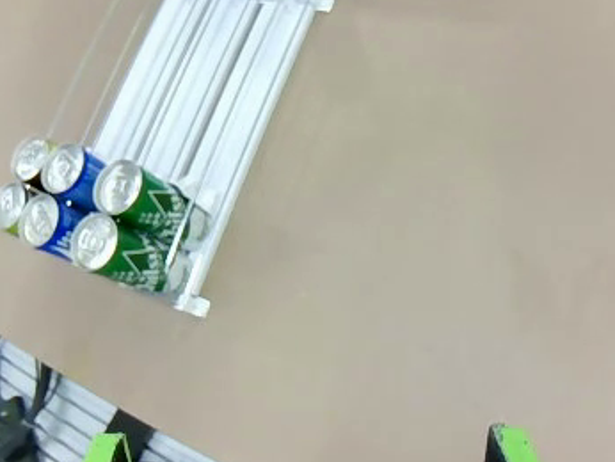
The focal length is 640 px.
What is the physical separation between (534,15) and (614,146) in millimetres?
164

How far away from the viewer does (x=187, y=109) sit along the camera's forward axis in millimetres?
720

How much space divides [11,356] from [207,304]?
0.460m

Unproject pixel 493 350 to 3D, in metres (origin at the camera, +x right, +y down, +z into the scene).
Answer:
(0.161, 0.104, 0.539)

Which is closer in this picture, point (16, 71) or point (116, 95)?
point (116, 95)

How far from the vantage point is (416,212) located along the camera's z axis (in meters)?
0.598

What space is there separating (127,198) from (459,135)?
0.313 m

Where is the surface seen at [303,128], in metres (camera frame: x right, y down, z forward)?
(-0.005, -0.106, 0.665)

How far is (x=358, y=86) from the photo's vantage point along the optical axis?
2.153ft

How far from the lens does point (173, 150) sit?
0.711 metres

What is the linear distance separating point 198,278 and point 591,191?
1.285 ft

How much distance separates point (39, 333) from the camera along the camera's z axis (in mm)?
720

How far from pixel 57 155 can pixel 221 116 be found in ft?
0.625

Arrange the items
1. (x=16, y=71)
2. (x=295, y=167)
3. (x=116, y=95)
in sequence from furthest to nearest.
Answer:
(x=16, y=71) → (x=116, y=95) → (x=295, y=167)

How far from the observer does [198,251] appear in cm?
65.9

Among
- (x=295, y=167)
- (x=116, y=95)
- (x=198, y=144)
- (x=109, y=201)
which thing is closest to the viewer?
(x=109, y=201)

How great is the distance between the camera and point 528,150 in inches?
22.63

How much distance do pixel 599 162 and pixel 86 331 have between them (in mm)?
566

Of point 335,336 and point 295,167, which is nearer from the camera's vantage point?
point 335,336

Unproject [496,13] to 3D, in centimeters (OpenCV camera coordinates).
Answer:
(19.5, -22.6, 62.5)

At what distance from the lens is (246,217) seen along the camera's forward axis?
66.0 centimetres

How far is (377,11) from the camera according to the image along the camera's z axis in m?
0.674

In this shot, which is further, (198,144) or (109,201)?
(198,144)
